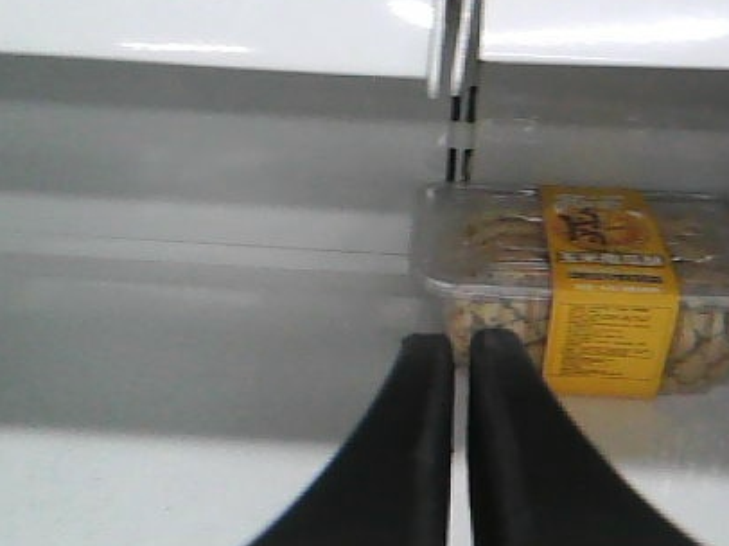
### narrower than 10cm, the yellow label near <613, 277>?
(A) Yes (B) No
A

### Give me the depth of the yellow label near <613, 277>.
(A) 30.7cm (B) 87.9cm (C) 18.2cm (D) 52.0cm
D

